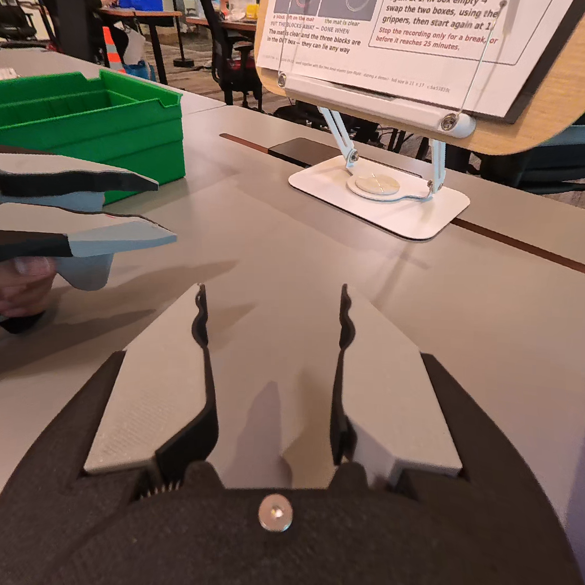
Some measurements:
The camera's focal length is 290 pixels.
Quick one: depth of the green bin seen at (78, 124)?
0.303 meters

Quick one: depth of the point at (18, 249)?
0.143 meters

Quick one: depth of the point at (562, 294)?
0.308 meters

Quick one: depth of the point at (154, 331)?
0.095 meters

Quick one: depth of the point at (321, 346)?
0.235 meters

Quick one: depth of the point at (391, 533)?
0.045 meters

